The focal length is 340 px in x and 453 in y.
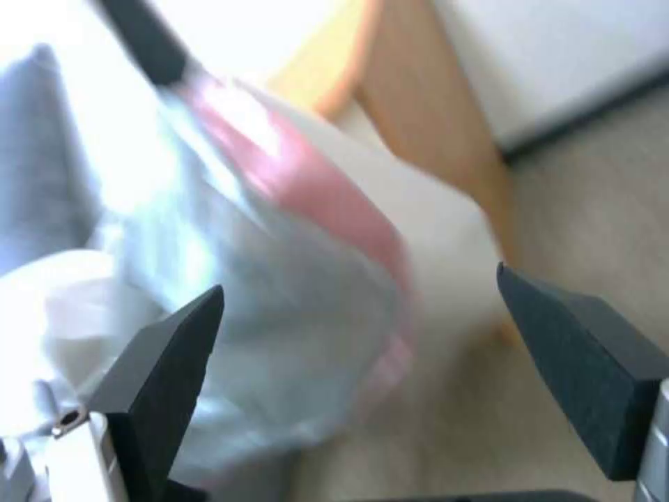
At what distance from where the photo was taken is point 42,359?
36.4cm

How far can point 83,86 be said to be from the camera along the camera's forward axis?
2.127 feet

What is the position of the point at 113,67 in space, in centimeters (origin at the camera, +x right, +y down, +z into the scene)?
(-43.7, -27.5, 66.4)

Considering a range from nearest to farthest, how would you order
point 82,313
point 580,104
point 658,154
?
point 82,313
point 658,154
point 580,104

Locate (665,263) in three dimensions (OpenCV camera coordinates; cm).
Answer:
(45.8, 1.3, 46.1)

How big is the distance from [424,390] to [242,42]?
651 mm

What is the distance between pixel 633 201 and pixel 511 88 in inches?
9.71

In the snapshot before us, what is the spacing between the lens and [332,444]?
2.383 ft

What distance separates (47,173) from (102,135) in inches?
4.12

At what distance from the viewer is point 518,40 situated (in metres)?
0.584

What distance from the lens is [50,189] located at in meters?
0.615

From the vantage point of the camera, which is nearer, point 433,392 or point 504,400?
point 504,400

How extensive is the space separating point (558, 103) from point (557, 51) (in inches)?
3.17

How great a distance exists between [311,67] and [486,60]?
37.3 centimetres

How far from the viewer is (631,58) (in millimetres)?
558

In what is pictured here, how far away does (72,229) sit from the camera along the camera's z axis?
638 mm

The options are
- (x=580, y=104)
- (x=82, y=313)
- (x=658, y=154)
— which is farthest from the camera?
(x=580, y=104)

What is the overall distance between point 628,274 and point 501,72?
0.331 metres

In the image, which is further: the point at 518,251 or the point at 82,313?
the point at 518,251

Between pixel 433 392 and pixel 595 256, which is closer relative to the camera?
pixel 595 256

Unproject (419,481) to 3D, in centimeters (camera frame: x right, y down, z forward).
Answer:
(14.3, 29.1, 56.6)

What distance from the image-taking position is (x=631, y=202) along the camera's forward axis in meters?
0.523

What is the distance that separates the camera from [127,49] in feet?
2.241
